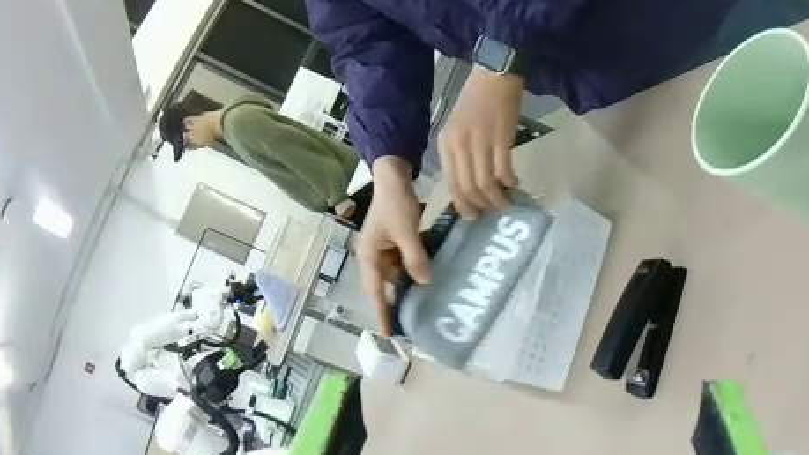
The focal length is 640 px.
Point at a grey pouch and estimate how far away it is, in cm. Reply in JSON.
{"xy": [480, 256], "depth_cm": 60.9}
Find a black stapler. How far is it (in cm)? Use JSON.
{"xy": [644, 313], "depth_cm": 51.9}
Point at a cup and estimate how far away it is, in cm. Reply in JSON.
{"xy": [804, 171], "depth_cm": 29.7}
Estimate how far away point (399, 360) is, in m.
1.096
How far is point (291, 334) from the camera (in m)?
2.304
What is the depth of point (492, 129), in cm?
60.2
